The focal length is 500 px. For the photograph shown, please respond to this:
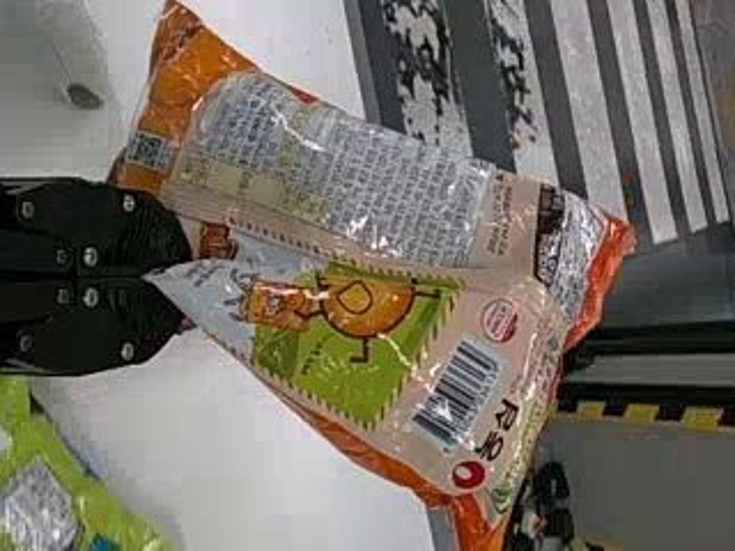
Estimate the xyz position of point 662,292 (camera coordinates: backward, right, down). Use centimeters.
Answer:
(-343.8, 198.6, 11.7)

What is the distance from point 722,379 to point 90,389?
215.0 cm

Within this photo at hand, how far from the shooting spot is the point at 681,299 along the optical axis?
3.686 meters

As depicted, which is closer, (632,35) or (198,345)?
(198,345)

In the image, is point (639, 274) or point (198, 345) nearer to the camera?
point (198, 345)

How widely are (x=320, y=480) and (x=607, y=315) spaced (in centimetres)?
264.6

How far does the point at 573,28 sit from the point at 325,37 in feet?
9.765

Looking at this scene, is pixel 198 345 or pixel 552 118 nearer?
pixel 198 345

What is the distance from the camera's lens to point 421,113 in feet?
6.018

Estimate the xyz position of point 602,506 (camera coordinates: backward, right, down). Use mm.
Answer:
(-2027, 938, 924)

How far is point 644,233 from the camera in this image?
10.888 feet

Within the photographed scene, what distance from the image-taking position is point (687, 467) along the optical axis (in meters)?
1.808

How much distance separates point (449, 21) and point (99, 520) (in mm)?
2160

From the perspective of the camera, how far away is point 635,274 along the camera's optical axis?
3.125m

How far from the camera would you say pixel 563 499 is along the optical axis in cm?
208.6

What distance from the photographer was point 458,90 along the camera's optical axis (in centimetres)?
202.3

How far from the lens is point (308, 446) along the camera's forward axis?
475mm

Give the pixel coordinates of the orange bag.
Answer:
[345, 196]
